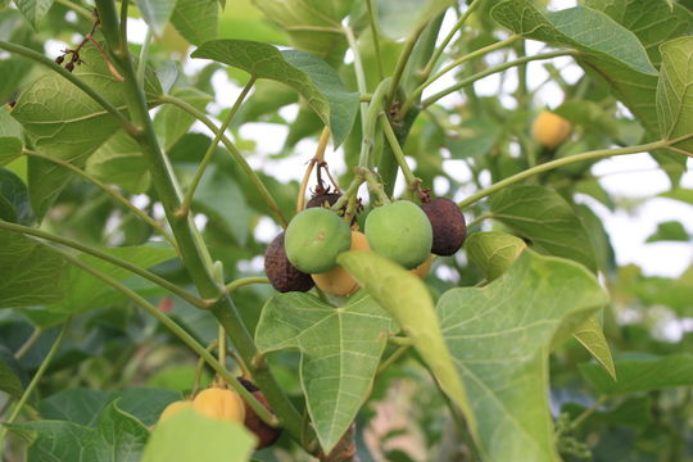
Query: How much extra distance from the camera does the brown shriveled fruit near (x=256, y=421) have compared with the fruit cluster near (x=380, y=235)? Reply in plain English.
Result: The brown shriveled fruit near (x=256, y=421) sits 6.7 centimeters further back.
Query: I need the actual distance from the fruit cluster near (x=380, y=235) to the ripe yellow fruit near (x=339, y=273), not the on-screen one. Reply in plain English.
Result: Just about 3.9 centimeters.
Query: Camera-to-stem near (x=175, y=331) range? Reply in plain English.
Result: The depth is 46.9 centimeters.
Query: So how far away from us is the ripe yellow fruit near (x=339, y=273) in this picture? Reply in plain English.
Result: Roughly 45.8 centimeters from the viewpoint.
Query: How far is the green leaf near (x=410, y=317) from where the picture was taken? Reply in plain English.
Result: The camera is 37.1 centimeters from the green leaf near (x=410, y=317).
